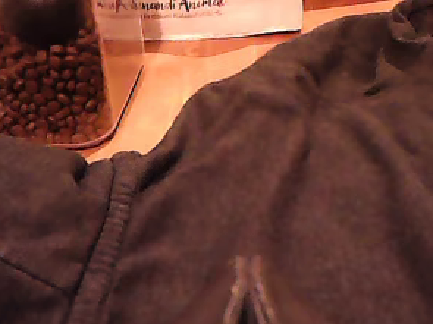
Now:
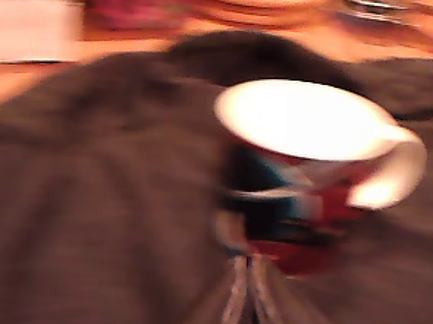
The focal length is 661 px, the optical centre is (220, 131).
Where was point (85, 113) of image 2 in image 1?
[327, 79]
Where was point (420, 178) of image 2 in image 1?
out of view
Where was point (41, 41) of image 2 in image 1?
[277, 12]
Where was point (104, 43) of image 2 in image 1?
[337, 9]
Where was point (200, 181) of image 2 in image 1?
out of view
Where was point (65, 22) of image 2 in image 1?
out of view
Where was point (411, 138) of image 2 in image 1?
out of view
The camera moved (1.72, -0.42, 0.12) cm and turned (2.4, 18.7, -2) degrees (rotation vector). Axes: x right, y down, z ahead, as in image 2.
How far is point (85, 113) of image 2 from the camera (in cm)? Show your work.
In image 1: (327, 79)
Lens distortion: small
Without the rotation = (327, 79) rotated by (-2.4, -18.7, 2) degrees = (111, 107)
Disparity in x = 111 - 85 = 26 px
Pixels from centre = 111 - 220 = -109 px
Depth = (focal length * move right - pixels from centre * move ahead) / disparity = (661 * 1.72 - (-109) * 0.12) / 26 = (1136.92 - (-13.08)) / 26 = 1150 / 26 = 44.2 cm
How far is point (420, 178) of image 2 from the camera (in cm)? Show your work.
In image 1: out of view, so can't triangulate
Estimated depth ≈ 43.2 cm
